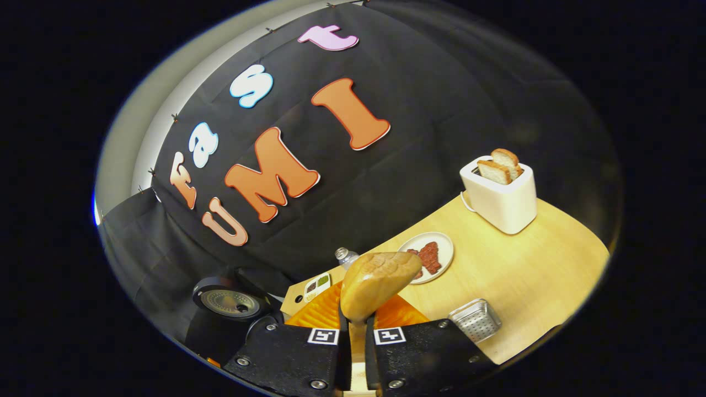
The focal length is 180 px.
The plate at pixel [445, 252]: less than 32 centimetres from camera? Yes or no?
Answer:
no
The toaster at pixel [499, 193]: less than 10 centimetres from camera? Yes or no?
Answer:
no
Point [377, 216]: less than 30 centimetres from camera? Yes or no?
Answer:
no
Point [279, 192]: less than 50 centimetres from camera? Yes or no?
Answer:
no
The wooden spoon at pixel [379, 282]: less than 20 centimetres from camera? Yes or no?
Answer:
yes
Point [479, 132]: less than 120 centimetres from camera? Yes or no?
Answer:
yes
